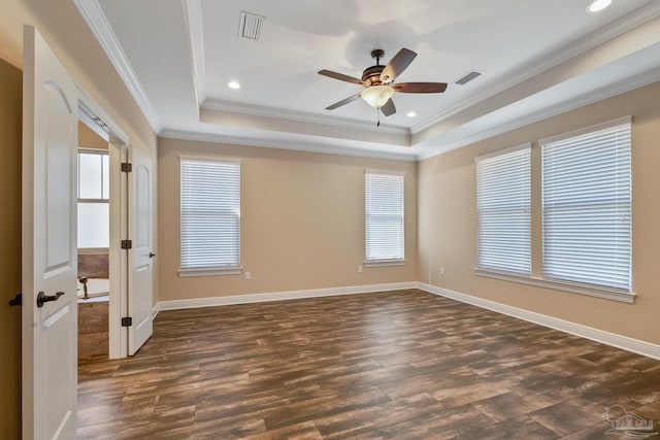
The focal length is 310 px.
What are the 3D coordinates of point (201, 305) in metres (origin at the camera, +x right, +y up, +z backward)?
(-2.03, -1.36, -4.87)

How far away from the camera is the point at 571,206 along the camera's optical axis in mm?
3691

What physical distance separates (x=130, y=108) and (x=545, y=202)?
5.02 meters

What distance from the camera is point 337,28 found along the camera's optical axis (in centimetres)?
273

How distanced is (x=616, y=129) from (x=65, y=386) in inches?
203

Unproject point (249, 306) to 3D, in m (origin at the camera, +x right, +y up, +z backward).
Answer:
(-1.29, -1.38, -4.88)

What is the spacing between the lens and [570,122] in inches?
146

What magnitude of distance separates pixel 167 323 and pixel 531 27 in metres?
5.19

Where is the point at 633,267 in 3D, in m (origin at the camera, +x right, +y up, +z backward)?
(3.11, -0.49, -3.15)

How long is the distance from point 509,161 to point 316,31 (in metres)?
3.34

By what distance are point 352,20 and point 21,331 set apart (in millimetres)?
3028

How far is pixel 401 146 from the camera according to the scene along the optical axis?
5625 mm

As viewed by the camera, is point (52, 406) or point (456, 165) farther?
point (456, 165)

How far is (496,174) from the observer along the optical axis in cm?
467

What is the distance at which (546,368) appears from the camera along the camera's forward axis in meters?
2.78

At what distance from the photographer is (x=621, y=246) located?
3.24 m

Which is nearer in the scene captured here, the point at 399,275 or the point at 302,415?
the point at 302,415

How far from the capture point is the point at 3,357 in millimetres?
1367

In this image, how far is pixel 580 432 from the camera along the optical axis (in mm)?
1920

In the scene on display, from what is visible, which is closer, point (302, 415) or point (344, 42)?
point (302, 415)

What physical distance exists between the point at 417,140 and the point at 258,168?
2827 mm

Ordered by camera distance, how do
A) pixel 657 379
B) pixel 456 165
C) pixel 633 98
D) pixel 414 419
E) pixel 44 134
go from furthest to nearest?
pixel 456 165 > pixel 633 98 > pixel 657 379 > pixel 414 419 > pixel 44 134

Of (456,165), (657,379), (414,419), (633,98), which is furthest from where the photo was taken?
(456,165)
